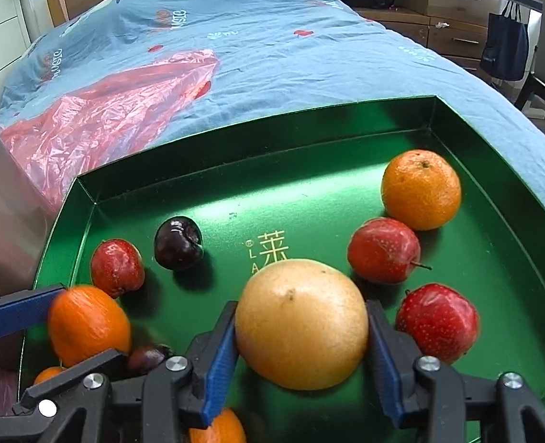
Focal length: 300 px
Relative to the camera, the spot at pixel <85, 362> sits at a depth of 9.0 cm.
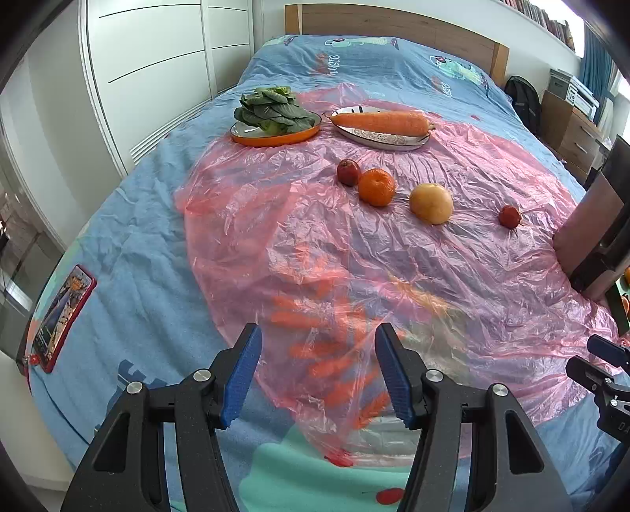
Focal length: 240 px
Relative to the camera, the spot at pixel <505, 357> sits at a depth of 15.5 cm.
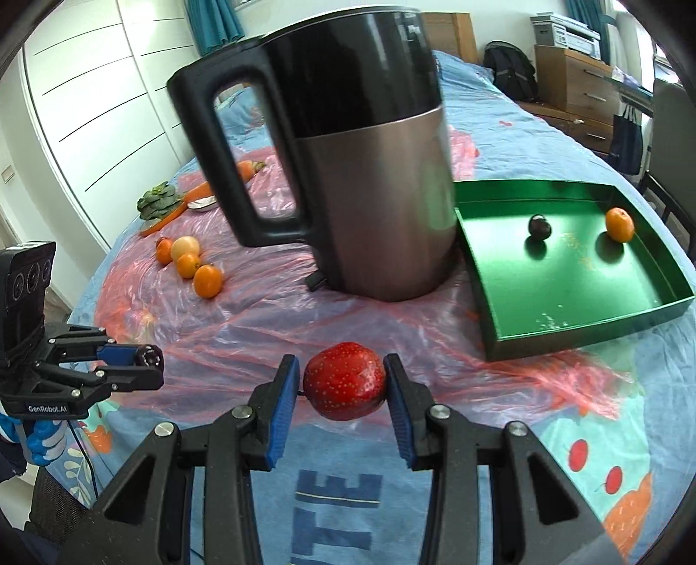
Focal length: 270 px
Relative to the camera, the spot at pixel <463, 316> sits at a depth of 20.8 cm.
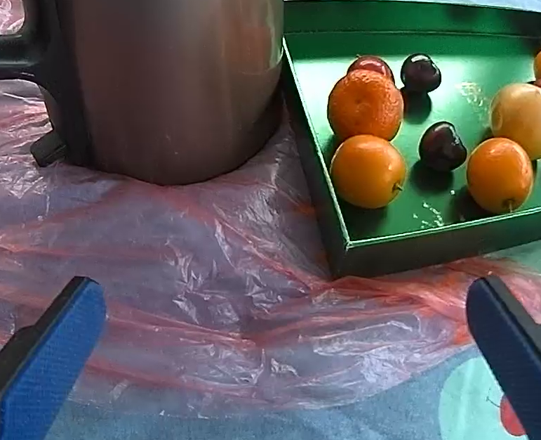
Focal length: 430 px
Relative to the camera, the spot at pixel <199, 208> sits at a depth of 21.0 cm.
